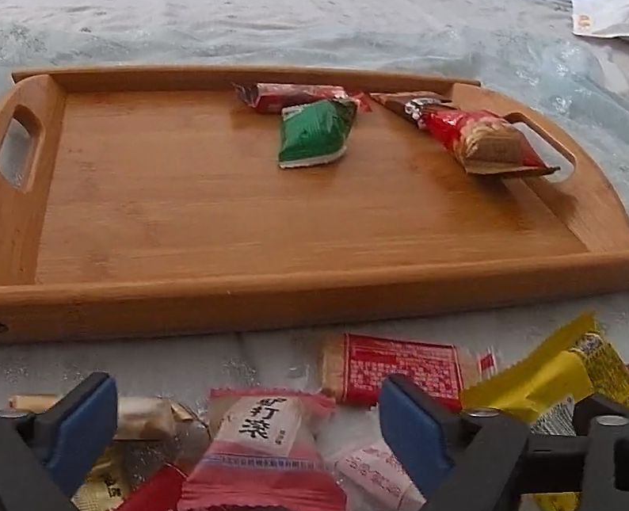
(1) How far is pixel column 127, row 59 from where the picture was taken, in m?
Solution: Roughly 0.476 metres.
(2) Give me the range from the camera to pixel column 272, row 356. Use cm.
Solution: Looks like 23.3 centimetres.
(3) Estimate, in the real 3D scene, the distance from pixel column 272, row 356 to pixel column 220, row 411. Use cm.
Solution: My estimate is 3.7 centimetres.
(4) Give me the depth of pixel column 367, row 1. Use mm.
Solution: Approximately 849 millimetres.
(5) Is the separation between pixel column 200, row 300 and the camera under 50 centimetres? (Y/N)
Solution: Y
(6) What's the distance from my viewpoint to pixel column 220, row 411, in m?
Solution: Estimated at 0.204 metres.
